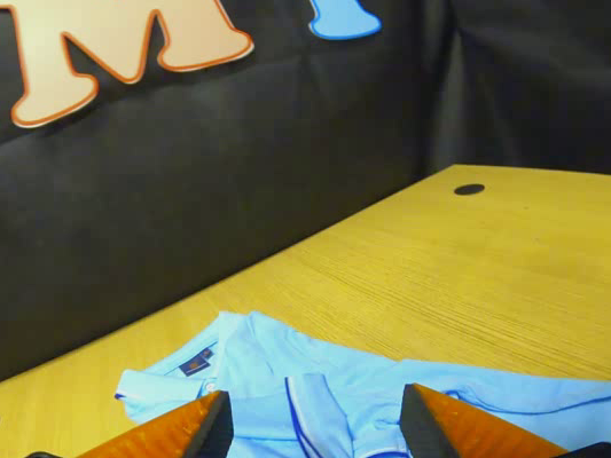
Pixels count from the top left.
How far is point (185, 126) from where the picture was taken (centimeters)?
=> 44.8
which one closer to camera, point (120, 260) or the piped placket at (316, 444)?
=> piped placket at (316, 444)
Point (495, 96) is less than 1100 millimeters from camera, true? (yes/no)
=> Yes
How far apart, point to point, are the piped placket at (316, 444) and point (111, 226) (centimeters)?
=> 38.3
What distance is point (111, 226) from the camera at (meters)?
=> 0.422
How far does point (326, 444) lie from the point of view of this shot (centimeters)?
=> 17.3
